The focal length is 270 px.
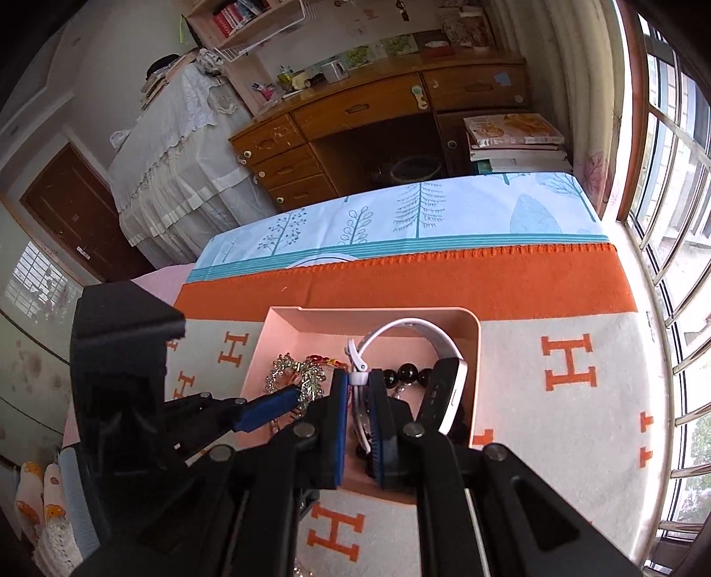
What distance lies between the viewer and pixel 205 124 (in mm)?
911

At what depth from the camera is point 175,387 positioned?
31.8 cm

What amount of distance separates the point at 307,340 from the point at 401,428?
0.193 m

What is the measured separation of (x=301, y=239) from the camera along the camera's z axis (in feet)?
1.206

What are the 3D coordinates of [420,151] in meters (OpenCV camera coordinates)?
(0.305, -0.738, 1.119)

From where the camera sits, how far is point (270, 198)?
52.34 inches

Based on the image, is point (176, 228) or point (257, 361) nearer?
point (257, 361)

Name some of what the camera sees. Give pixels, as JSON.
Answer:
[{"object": "white watch", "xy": [438, 351]}]

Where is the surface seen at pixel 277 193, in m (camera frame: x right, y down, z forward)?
(-0.383, -0.541, 1.193)

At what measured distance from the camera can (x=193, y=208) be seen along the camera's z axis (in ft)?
3.854

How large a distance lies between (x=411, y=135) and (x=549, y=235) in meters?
1.067

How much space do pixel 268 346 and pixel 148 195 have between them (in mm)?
1743

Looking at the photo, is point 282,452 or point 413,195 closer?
point 282,452

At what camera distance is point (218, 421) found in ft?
0.466

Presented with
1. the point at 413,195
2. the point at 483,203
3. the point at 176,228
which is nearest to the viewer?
the point at 483,203

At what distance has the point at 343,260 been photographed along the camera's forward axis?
0.310m

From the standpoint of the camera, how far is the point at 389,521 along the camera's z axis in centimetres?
15.1

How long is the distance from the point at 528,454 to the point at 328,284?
0.251 meters
